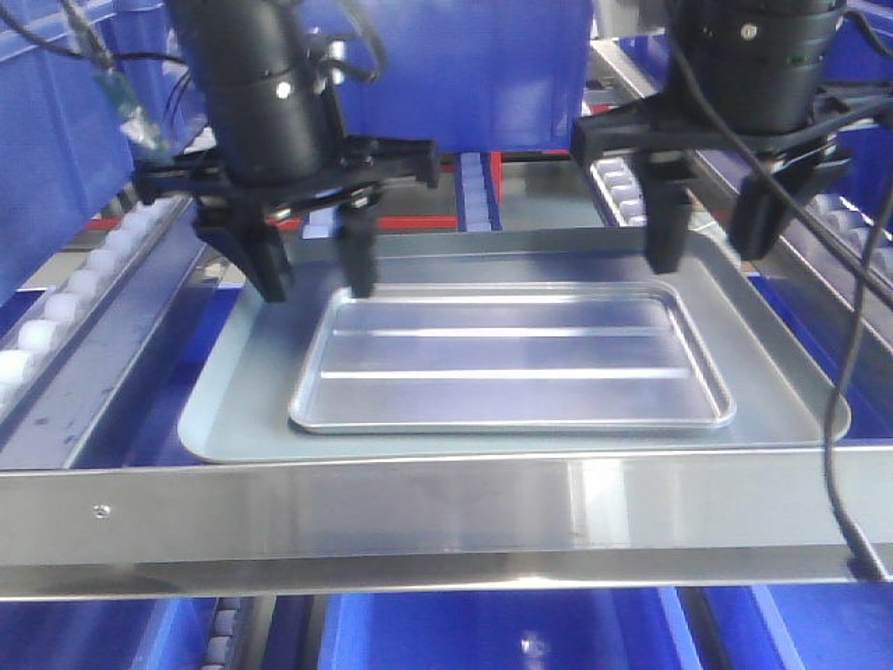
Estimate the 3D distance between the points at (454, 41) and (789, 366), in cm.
48.2
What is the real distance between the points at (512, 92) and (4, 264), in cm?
50.0
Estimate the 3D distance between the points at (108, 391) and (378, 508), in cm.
17.4
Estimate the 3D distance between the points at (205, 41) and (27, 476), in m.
0.22
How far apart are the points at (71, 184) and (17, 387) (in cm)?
22.3
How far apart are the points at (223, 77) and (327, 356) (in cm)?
17.7
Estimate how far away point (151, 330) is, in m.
0.44
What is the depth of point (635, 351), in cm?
39.1
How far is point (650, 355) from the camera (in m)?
0.39
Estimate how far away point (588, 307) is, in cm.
43.6
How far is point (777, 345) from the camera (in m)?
0.42
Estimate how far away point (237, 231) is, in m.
0.37
